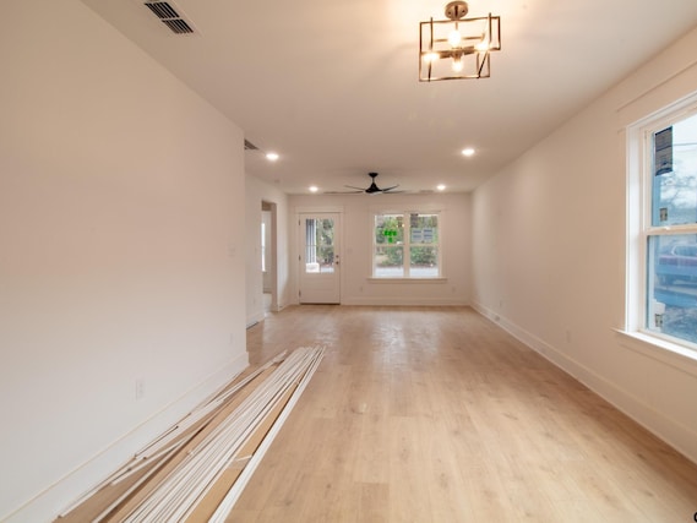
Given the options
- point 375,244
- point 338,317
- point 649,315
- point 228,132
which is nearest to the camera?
point 649,315

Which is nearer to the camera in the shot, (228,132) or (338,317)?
(228,132)

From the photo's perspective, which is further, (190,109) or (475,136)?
(475,136)

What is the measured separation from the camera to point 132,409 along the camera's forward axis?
213 centimetres

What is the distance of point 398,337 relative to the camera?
15.8ft

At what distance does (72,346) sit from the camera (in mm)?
1757

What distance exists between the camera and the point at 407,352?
13.5 ft

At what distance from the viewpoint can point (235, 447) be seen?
2.14 meters

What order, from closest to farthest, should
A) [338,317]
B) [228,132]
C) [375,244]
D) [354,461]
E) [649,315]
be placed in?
[354,461] < [649,315] < [228,132] < [338,317] < [375,244]

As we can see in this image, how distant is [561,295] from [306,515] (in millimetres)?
3107

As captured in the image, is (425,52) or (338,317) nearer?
(425,52)

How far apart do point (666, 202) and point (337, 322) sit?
4.54 metres

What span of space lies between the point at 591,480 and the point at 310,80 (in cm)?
306

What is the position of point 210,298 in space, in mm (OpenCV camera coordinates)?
(-1197, 320, 3001)

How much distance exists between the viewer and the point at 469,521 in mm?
1513

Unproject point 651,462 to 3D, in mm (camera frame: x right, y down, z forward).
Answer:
(1733, 1149, 1860)

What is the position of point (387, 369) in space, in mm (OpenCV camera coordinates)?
(415, 1121, 3503)

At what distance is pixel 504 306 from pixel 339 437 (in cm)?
393

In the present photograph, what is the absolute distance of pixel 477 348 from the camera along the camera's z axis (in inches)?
165

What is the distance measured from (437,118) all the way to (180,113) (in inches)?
86.8

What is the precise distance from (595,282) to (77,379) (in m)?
3.66

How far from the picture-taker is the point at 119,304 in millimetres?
2035

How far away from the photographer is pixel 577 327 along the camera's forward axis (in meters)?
3.09
